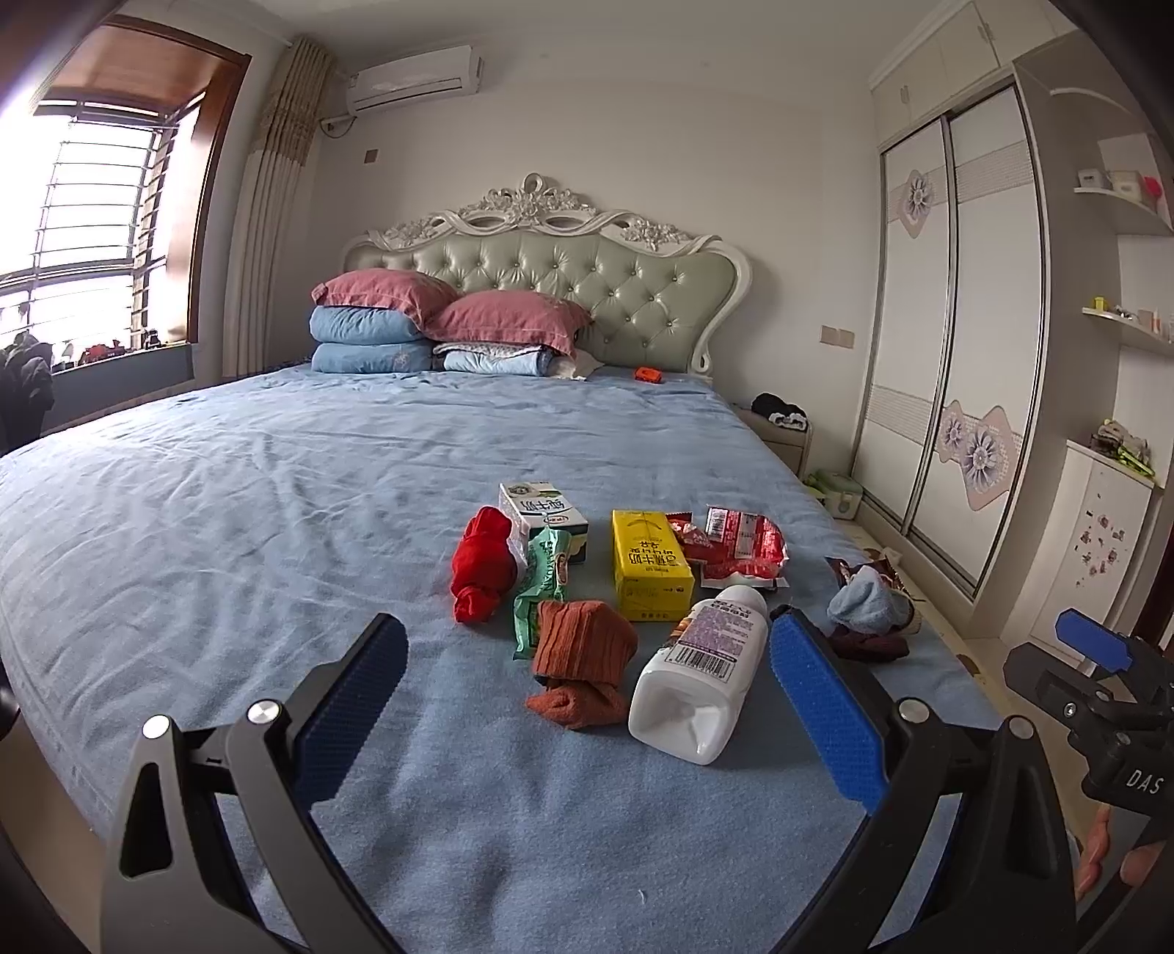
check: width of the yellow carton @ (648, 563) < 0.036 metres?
no
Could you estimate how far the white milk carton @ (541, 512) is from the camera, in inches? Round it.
15 inches
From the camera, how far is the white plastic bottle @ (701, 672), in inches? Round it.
7 inches
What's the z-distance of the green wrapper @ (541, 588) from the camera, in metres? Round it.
0.28 metres
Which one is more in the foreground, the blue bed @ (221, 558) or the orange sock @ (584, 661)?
the orange sock
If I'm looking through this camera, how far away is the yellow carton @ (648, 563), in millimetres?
312 millimetres
